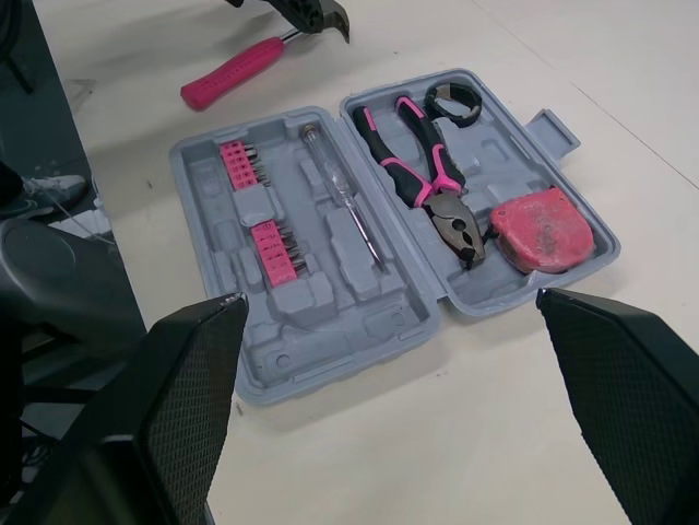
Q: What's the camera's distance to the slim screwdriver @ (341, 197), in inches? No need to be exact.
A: about 12 inches
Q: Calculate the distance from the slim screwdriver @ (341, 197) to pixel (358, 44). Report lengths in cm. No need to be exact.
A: about 21 centimetres
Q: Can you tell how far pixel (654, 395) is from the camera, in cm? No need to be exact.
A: about 6 centimetres
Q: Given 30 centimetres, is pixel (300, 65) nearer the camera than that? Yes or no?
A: no
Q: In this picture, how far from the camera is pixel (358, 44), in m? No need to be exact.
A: about 0.42 metres
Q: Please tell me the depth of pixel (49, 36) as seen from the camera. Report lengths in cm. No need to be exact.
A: about 41 centimetres
